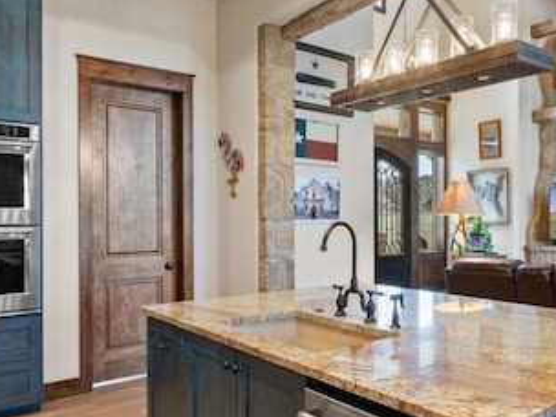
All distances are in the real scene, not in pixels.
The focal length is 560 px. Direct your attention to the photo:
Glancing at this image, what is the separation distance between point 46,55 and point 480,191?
546cm

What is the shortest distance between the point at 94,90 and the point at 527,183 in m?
5.42

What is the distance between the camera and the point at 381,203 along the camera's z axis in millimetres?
7346

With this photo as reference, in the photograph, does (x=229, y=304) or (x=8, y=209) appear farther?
(x=8, y=209)

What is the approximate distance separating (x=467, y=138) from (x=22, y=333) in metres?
5.96

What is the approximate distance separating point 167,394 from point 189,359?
31cm

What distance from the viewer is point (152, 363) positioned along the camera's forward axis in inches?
105

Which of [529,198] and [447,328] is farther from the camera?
[529,198]

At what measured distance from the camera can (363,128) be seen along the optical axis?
216 inches

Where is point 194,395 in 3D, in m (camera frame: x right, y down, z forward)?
(-0.31, 0.73, 2.27)

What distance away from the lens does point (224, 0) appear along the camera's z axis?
513 centimetres

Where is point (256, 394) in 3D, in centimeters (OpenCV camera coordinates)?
(-6, 61, 186)

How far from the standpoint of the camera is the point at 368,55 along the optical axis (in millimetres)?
2657

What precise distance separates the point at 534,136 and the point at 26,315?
637 cm

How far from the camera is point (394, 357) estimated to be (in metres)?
1.62

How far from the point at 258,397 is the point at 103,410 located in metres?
2.62

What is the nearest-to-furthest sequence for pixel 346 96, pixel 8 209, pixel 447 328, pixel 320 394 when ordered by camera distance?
pixel 320 394 → pixel 447 328 → pixel 346 96 → pixel 8 209

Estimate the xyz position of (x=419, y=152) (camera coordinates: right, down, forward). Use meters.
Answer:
(2.01, -0.79, 7.67)

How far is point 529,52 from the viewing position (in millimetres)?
1819

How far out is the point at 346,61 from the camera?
5494 mm

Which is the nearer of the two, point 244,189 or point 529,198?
point 244,189

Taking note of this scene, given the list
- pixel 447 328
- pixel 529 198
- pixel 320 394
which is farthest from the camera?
pixel 529 198

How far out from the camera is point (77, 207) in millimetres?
4567
